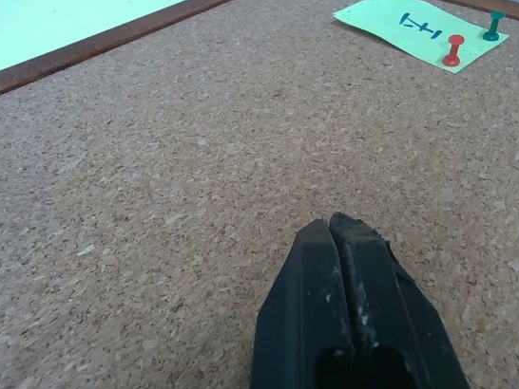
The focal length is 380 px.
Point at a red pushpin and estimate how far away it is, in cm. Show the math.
Position in the image: (453, 50)
Opposite edges: (449, 67), (457, 34)
Apparent size = √((457 − 449)² + (67 − 34)²) = 34 px
Actual size ≈ 1.6 cm
Distance from the camera = focal length × actual size ÷ apparent size = 380 × 1.6 ÷ 34 = 17.9 cm
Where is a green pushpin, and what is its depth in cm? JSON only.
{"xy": [492, 27], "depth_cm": 17.7}
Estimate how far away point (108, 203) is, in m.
0.116
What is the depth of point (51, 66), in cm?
17.5
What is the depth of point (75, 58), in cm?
18.0
